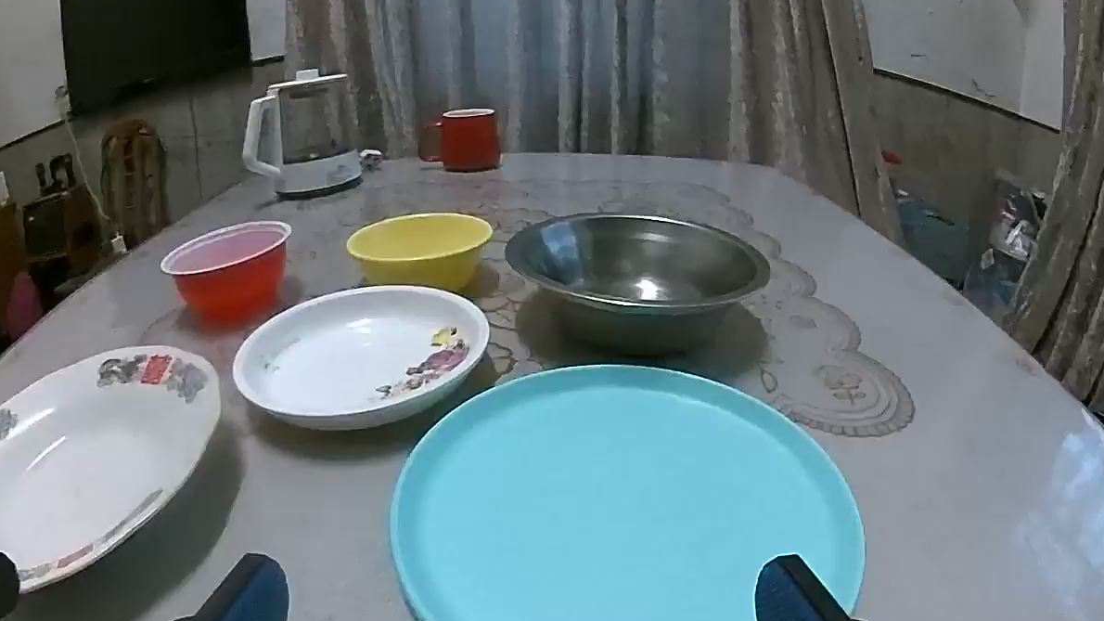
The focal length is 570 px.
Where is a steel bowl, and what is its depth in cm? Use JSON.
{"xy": [635, 278], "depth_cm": 42.8}
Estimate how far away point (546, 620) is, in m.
0.197
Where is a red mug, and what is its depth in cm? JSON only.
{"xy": [463, 140], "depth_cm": 77.3}
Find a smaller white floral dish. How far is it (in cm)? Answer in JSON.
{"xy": [362, 353], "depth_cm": 35.4}
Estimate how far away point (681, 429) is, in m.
0.287
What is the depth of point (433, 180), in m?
0.759
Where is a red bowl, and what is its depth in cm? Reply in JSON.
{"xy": [226, 278], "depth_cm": 38.1}
